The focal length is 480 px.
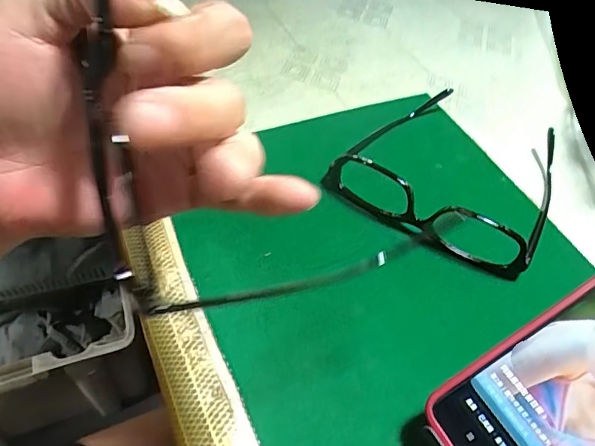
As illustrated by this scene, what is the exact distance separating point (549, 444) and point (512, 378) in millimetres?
30

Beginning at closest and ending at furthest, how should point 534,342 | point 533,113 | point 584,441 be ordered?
point 584,441, point 534,342, point 533,113

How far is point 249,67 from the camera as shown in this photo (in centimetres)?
44.8

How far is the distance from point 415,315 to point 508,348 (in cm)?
6.9

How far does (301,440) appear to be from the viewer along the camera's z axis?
0.25 metres

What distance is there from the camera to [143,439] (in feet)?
1.57

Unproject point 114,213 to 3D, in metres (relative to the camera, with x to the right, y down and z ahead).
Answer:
(-0.068, -0.003, 0.180)

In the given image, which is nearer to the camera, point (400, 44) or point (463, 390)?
point (463, 390)

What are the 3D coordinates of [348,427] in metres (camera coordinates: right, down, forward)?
(0.026, 0.106, 0.251)

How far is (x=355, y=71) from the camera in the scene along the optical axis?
0.46 meters

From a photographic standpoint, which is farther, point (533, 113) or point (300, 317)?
point (533, 113)

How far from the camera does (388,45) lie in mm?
498

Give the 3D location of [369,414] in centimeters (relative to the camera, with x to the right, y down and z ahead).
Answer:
(3.8, 10.1, 25.6)

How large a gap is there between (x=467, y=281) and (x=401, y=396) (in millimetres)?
91

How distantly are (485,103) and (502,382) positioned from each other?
29.9cm

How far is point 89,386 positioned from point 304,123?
2.255 ft

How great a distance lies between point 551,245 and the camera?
12.96 inches

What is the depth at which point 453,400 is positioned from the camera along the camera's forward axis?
0.23 m

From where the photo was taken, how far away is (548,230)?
0.34 metres

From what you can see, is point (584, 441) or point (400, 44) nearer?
point (584, 441)

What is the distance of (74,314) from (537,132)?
827mm

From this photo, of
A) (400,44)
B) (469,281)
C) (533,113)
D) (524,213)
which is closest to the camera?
(469,281)

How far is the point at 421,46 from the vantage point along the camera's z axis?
19.65 inches
